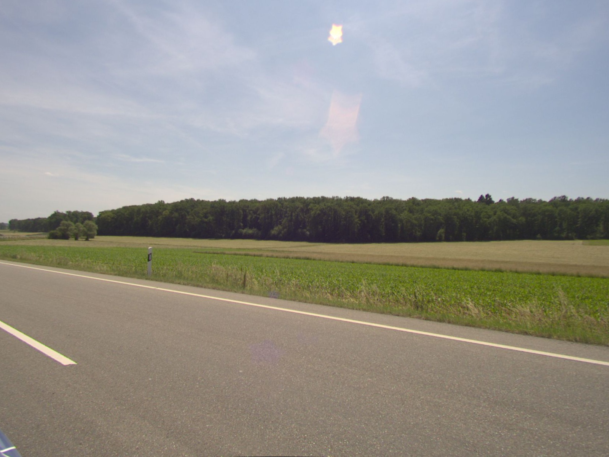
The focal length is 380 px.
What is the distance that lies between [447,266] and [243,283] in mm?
51587

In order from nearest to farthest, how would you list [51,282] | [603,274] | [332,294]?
[51,282] → [332,294] → [603,274]

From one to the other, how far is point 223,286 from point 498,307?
934 centimetres

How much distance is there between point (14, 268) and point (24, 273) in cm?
355

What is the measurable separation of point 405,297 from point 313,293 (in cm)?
371

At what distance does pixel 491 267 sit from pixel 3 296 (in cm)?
5781

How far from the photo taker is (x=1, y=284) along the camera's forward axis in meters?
11.1

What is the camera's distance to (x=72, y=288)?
33.5 ft

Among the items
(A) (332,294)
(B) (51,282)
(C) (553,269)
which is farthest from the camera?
(C) (553,269)

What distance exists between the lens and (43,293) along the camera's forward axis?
9.20 meters

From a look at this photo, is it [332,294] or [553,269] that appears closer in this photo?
[332,294]

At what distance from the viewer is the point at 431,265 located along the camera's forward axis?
59.2m

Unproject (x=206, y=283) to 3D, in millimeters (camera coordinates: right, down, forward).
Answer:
(-3373, 1814, 12863)

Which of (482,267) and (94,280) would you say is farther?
(482,267)

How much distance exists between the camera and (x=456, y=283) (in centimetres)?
2669

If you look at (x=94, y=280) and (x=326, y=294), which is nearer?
(x=94, y=280)

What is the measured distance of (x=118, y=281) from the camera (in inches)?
467

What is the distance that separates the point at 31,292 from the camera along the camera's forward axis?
9.41m

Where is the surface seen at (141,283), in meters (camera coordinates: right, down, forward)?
(-4.90, 1.60, 11.14)

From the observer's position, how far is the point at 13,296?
29.0ft

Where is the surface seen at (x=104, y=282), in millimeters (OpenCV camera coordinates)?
(-6399, 1657, 11773)

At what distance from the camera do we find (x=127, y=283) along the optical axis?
37.0ft

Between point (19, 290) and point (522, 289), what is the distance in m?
24.8
